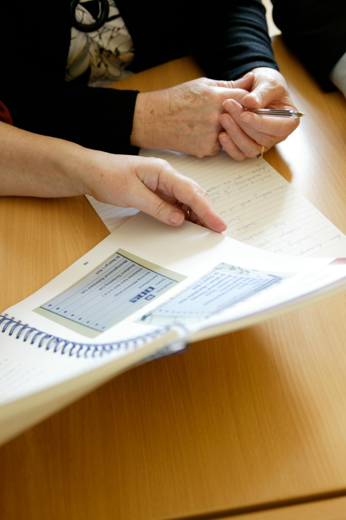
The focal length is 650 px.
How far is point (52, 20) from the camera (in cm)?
79.8
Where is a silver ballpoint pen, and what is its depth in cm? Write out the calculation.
Location: (278, 112)
Opposite edges: (248, 111), (304, 115)
Apparent span = √((304 - 248)² + (115 - 111)²) = 56 px
Real span ≈ 6.5 cm
Distance from the camera = focal length · real span / apparent span = 650 · 6.5 / 56 = 75.4 cm
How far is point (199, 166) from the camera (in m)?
0.771
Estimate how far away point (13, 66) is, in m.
0.784
